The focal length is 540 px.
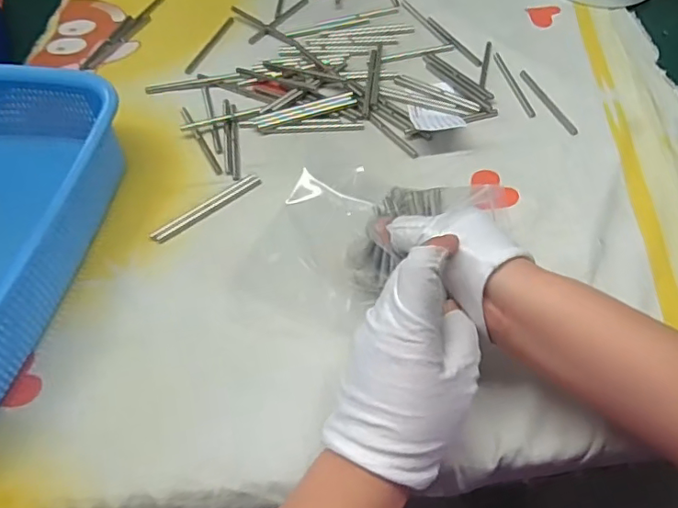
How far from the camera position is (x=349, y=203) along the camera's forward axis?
43.2 cm

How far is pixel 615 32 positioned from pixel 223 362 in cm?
50.2

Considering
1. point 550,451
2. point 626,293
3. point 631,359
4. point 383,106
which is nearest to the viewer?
point 631,359

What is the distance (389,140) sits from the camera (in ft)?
1.568

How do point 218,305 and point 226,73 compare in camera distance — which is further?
point 226,73

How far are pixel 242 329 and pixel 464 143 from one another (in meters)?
0.244

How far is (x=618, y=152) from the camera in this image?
1.462ft

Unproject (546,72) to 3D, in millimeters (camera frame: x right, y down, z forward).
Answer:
(209, -183, 510)

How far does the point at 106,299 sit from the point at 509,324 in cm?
28.8

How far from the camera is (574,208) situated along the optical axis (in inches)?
16.54

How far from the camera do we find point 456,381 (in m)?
0.285

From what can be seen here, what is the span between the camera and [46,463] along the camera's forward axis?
37.6cm

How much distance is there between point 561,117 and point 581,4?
18.4cm

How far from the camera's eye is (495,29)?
0.544 meters

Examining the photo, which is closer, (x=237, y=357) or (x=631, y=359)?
(x=631, y=359)

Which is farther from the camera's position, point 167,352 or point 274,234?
point 274,234

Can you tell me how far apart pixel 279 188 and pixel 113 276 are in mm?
139

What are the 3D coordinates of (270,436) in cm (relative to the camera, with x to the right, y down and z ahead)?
(-4.0, 11.3, 36.3)

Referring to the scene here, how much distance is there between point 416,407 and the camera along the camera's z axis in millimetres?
276

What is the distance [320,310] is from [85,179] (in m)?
0.194

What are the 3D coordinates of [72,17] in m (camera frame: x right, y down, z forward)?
(-0.287, -0.261, 0.625)

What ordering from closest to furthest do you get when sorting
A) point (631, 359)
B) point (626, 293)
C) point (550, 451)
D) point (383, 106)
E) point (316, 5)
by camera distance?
point (631, 359), point (550, 451), point (626, 293), point (383, 106), point (316, 5)

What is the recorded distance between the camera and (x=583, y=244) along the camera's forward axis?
1.312ft
